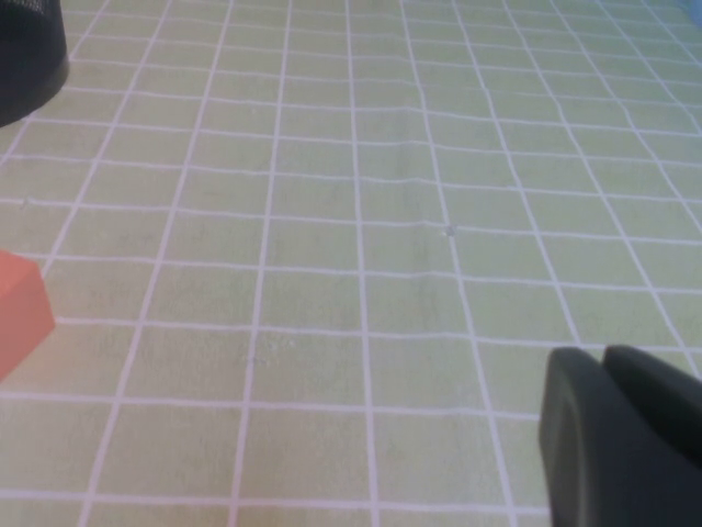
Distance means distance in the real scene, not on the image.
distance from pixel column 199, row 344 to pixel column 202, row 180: 11.5 centimetres
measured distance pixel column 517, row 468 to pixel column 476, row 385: 3.8 centimetres
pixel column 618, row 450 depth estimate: 7.9 centimetres
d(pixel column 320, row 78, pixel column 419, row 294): 21.0 centimetres
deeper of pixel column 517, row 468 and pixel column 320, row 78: pixel column 320, row 78
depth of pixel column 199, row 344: 27.0 centimetres
